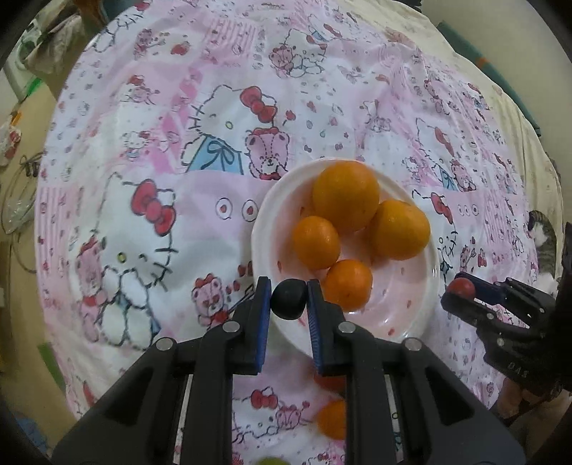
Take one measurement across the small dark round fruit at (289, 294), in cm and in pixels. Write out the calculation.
True size ≈ 2.3 cm
Edge pixels: (283, 319), (294, 278)
Size in the image = √((294 - 283)² + (319 - 278)²) = 42 px
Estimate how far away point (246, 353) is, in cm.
6.5
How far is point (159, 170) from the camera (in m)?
0.16
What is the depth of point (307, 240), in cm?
16.1
